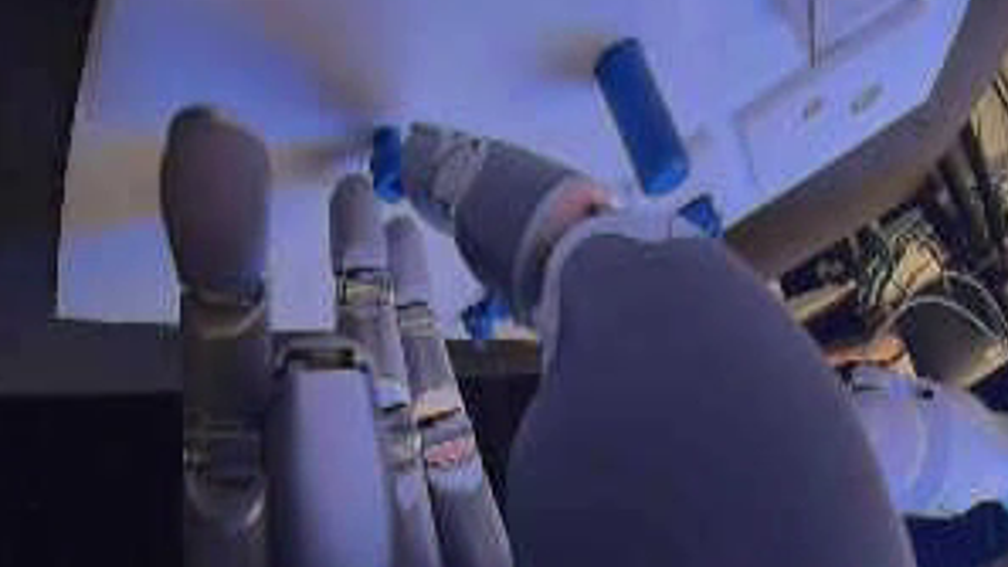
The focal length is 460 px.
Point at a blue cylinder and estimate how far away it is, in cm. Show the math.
Location: (656, 154)
Endpoints: (612, 45), (672, 189)
Size in pixels = √((672 - 612)² + (189 - 45)²) = 156 px
Physical size ≈ 4.2 cm
Depth = focal length × physical size / size in pixels = 460 × 4.2 / 156 = 12.4 cm
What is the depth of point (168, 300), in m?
0.16
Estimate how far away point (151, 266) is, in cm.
13.8
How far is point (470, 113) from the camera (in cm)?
14.4
